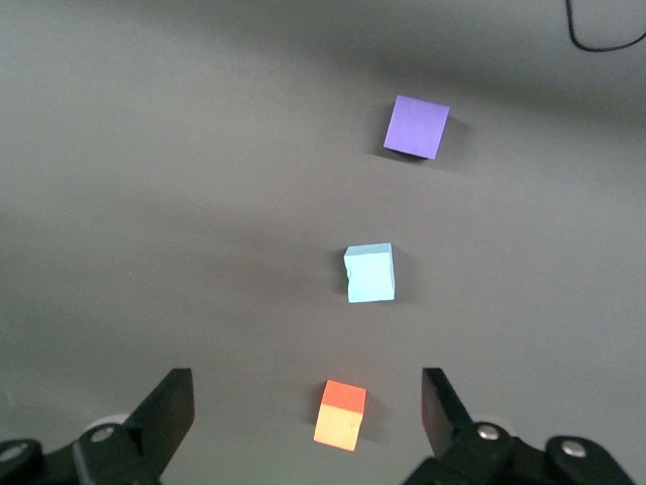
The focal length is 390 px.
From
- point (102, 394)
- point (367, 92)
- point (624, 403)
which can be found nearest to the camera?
point (367, 92)

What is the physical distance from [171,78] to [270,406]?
1.688ft

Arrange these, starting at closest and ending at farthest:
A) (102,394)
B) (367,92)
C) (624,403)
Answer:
(367,92), (624,403), (102,394)

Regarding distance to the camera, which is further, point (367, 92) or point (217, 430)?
point (217, 430)

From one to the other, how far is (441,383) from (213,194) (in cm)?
49.1

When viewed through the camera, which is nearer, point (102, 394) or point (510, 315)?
point (510, 315)

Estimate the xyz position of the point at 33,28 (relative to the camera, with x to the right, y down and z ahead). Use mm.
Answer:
(-418, -308, 555)

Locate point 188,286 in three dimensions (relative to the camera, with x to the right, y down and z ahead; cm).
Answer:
(-21.3, 6.6, 60.3)

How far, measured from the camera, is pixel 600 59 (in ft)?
1.50

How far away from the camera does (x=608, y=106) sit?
0.47m

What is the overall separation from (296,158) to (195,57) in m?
0.19

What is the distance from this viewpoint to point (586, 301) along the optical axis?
0.52 metres

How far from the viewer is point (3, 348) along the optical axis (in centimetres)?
68.4

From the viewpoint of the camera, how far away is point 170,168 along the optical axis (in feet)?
1.86

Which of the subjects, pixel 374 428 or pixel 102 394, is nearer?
pixel 374 428

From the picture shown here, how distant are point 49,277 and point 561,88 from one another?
0.80 metres

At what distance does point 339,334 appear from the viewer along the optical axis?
0.58 meters

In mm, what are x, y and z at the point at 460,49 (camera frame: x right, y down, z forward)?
(166, -240, 477)

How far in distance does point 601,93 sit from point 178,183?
0.56 metres

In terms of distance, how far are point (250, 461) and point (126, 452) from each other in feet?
2.11

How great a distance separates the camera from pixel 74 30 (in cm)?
54.6

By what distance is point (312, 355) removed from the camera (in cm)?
59.5

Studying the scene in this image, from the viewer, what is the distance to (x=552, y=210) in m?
0.50
